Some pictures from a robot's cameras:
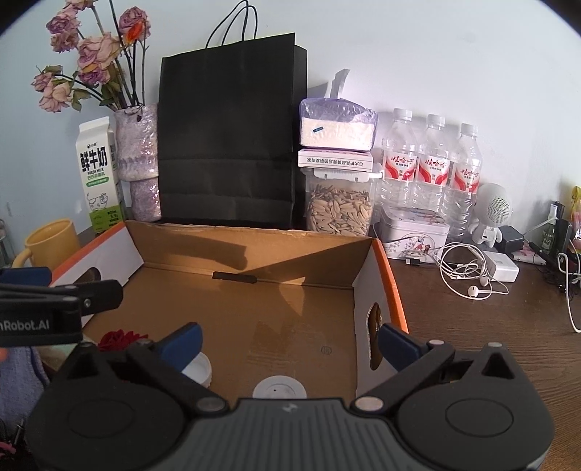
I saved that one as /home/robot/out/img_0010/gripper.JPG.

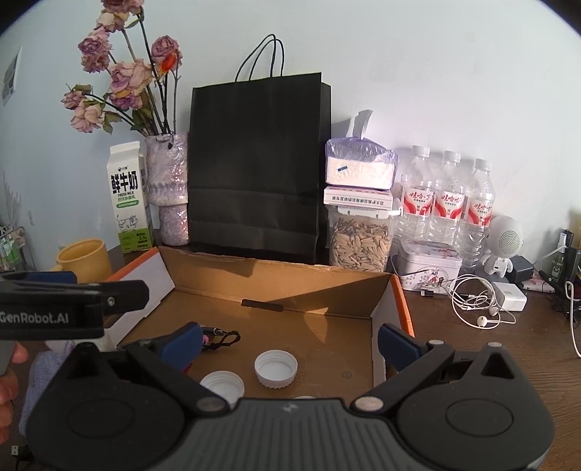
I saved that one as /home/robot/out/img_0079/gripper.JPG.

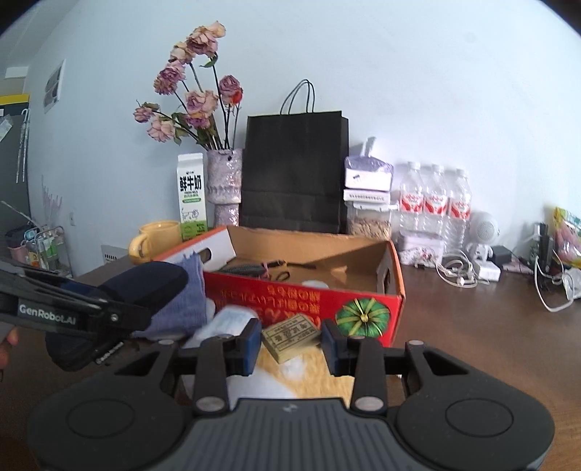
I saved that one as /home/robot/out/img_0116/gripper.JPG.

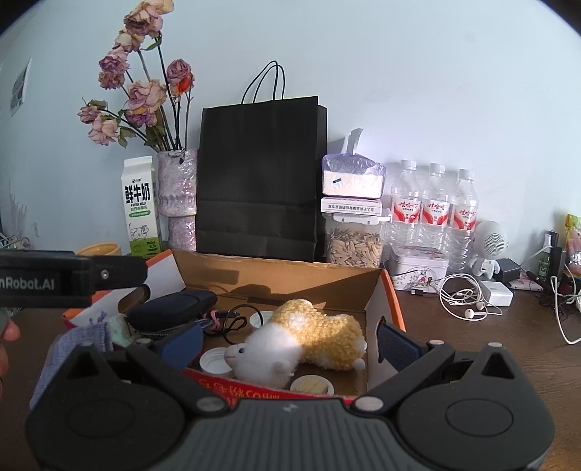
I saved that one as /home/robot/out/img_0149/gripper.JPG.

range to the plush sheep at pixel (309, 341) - 25 cm.
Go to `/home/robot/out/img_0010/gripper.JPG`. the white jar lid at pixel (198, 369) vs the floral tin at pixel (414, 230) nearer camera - The white jar lid.
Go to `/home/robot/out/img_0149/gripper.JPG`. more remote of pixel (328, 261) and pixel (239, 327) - Pixel (328, 261).
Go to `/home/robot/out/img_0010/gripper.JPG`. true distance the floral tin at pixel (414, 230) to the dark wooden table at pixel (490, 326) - 18 cm.
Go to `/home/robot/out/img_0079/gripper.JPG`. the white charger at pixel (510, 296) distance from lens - 33 cm.
